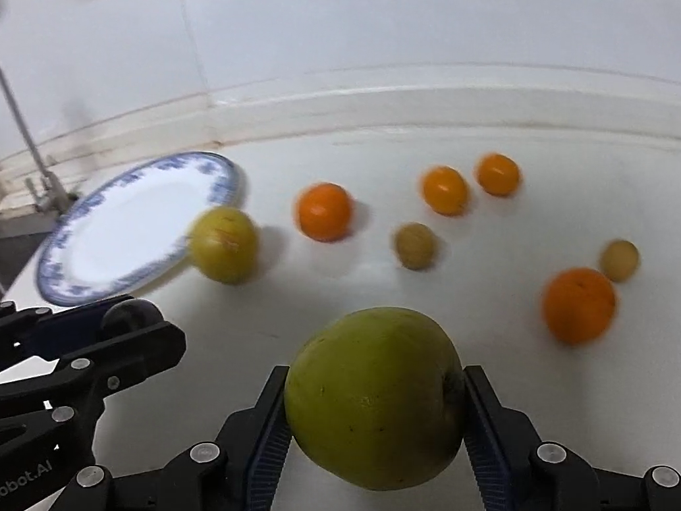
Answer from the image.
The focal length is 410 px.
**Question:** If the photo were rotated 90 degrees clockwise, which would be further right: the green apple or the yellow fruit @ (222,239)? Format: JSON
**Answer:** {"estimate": "the yellow fruit"}

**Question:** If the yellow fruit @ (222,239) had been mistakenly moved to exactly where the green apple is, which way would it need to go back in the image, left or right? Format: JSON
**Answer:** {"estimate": "left"}

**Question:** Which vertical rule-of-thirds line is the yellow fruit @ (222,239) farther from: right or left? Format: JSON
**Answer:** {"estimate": "right"}

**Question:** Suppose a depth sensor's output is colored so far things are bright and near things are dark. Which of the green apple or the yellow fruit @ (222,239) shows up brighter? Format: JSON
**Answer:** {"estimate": "the yellow fruit"}

